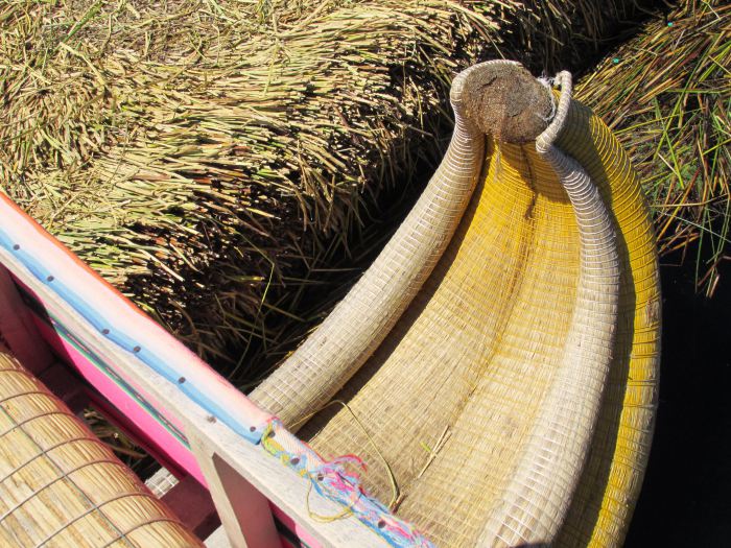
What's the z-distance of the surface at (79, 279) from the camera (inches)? About 113.2 inches.
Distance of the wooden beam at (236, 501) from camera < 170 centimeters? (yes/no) no
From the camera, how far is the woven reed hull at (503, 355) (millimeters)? Roughly 4147 millimeters from the viewpoint.
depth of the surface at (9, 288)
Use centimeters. 339.3 centimeters or so.
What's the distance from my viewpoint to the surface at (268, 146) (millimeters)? About 4196 millimeters from the camera.
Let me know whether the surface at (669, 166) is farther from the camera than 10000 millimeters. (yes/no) no
